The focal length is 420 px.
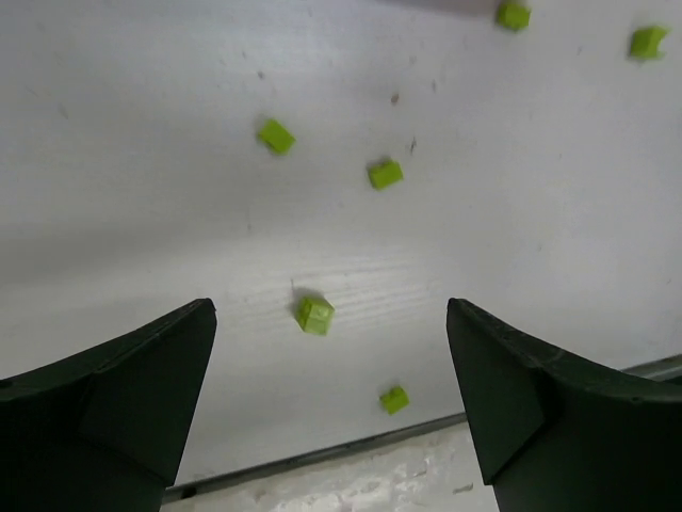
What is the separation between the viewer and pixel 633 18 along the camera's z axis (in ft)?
0.858

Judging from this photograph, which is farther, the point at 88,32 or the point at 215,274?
the point at 215,274

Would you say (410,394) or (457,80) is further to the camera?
(410,394)

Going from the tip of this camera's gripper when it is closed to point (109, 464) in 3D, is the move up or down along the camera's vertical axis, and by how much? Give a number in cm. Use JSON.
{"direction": "down", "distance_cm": 2.5}

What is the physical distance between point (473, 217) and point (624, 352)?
203 mm

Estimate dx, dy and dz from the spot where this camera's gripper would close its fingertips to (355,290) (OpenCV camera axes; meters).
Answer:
(0.012, 0.000, 0.092)

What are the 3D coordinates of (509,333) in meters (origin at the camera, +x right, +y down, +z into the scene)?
(0.042, 0.018, 0.105)

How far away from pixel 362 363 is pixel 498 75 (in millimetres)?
187

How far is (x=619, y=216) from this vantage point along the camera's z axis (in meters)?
0.301

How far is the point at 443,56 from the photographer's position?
0.735ft

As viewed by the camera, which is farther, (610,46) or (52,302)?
(610,46)

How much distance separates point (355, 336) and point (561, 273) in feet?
0.520

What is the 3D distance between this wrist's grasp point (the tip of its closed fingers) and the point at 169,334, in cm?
5.6

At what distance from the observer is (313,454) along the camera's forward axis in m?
0.261

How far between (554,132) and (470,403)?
0.211m

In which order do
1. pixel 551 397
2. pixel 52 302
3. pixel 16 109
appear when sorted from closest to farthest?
pixel 551 397
pixel 16 109
pixel 52 302

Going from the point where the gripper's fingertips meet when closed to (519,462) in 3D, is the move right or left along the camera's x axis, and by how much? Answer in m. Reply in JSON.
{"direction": "right", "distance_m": 0.043}

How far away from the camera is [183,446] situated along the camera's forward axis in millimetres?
122

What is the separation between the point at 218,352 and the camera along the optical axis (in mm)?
222

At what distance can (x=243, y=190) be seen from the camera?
0.206 meters

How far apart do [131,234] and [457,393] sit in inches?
8.94

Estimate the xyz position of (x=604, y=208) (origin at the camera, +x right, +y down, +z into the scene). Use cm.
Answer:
(18.6, -3.8, 29.4)

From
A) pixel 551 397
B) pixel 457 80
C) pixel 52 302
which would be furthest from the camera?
pixel 457 80

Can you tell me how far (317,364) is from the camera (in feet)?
0.802

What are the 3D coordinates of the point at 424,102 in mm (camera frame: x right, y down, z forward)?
(44, -87, 227)

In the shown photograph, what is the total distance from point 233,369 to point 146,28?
16.8 cm

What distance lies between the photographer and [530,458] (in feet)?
0.270
